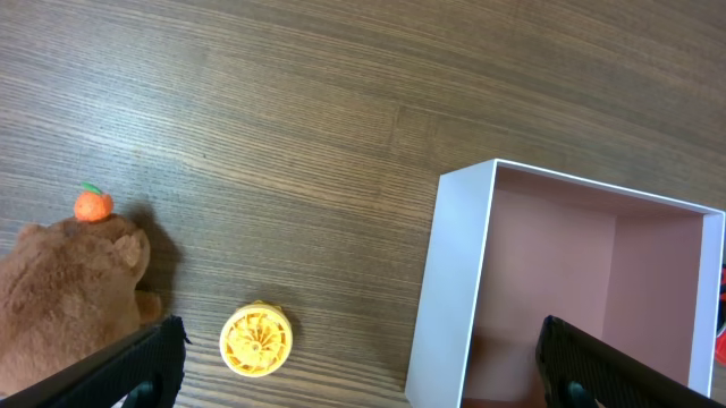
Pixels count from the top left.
Relative to the gripper's fingertips, the closer of the container located at 593,253 and the brown plush is the brown plush.
Moving the yellow disc over to the container located at 593,253 requires a horizontal shift in the frame to the right.
Toward the yellow disc, the brown plush must move in the image in this vertical direction: down.
